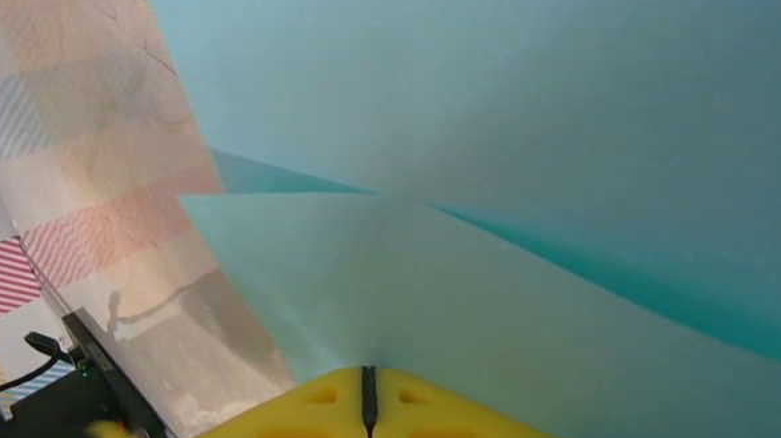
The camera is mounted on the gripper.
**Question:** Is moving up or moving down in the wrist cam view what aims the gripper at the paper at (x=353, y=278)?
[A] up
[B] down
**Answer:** A

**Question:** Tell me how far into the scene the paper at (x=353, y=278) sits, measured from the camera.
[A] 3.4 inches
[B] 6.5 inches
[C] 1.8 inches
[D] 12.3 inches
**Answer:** A

